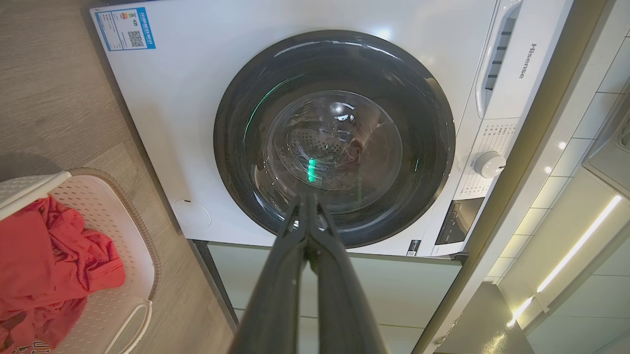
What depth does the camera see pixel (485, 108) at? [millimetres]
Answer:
412
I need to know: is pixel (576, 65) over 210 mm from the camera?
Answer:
yes
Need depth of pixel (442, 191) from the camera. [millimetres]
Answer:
518
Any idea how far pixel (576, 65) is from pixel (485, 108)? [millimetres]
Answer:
133
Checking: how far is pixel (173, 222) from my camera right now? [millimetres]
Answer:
723
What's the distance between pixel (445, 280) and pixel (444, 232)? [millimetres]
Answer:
225
